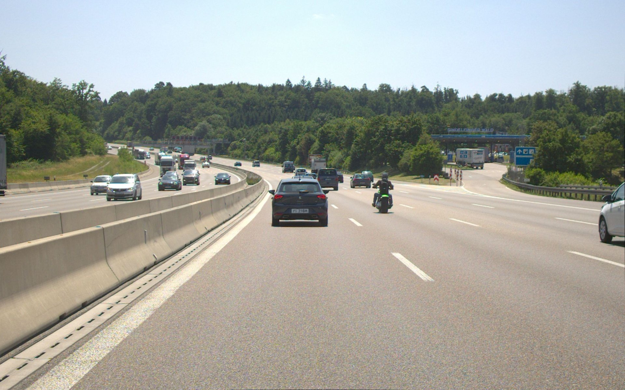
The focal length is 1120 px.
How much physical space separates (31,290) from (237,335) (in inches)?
80.6

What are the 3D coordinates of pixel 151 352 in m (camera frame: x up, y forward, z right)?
(-1.43, 9.94, -1.42)

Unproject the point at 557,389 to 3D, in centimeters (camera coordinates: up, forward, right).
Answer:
(-146, 826, 183)

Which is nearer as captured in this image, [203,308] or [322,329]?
[322,329]

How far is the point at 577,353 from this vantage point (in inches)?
392

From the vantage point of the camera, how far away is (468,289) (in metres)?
15.8

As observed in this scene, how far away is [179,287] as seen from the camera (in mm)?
16057

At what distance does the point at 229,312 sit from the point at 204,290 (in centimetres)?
252

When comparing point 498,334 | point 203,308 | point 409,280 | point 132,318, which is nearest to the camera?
point 498,334

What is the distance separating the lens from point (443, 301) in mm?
14219

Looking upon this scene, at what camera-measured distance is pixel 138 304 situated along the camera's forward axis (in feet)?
45.6

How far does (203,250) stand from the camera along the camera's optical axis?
79.5 ft

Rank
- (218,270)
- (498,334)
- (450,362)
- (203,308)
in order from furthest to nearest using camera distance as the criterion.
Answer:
(218,270) → (203,308) → (498,334) → (450,362)

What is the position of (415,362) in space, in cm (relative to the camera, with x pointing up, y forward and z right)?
(-145, 945, 89)

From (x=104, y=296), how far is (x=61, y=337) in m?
2.66

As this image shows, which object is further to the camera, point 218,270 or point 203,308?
point 218,270

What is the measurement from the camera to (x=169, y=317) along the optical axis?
12503 mm

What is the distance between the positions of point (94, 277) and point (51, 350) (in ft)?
11.4

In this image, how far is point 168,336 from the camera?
1101 centimetres

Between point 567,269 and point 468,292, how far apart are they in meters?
4.31

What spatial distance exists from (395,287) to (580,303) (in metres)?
2.97

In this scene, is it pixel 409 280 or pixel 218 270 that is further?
pixel 218 270

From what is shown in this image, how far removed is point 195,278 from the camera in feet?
57.1
